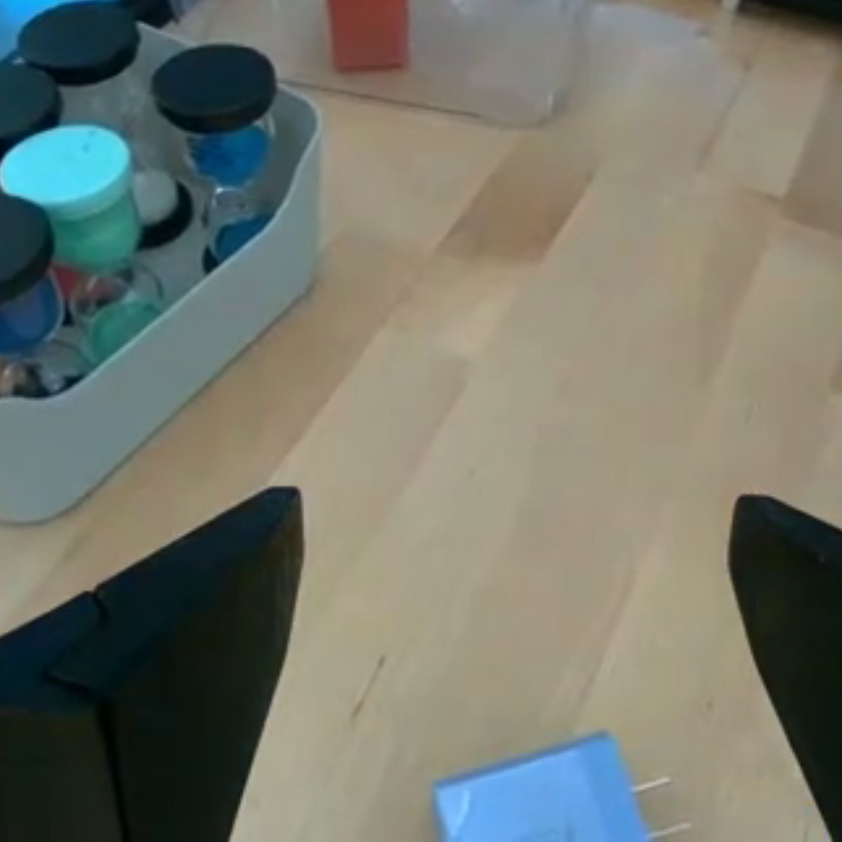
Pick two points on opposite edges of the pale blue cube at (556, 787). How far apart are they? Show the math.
Real size ≈ 5.6 cm
Opposite edges: (435, 787), (631, 787)
Size in pixels = 631 − 435 = 196 px
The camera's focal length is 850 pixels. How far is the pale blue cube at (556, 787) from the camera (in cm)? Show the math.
Distance = focal length × real size / size in pixels = 850 × 5.6 / 196 = 24.3 cm
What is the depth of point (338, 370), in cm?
36.5
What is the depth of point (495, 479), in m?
0.333
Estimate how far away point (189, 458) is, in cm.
33.6
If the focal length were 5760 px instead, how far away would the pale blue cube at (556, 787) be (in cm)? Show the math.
Distance = focal length × real size / size in pixels = 5760 × 5.6 / 196 = 164.6 cm
